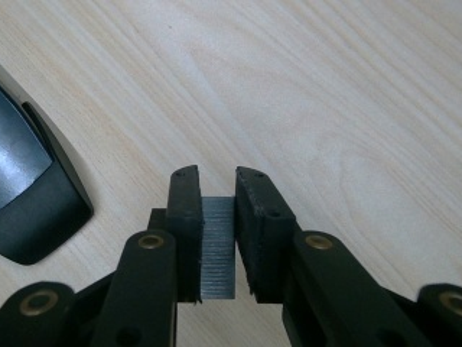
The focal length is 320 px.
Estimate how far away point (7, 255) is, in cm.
13.2
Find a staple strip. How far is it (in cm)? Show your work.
Position in the image: (217, 250)
Edges: (217, 197), (217, 298)
Span in pixels = 298 - 197 = 101 px
Real span: about 2.9 cm
Depth = focal length * real span / span in pixels = 320 * 2.9 / 101 = 9.2 cm
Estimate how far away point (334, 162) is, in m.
0.145
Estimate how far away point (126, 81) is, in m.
0.153
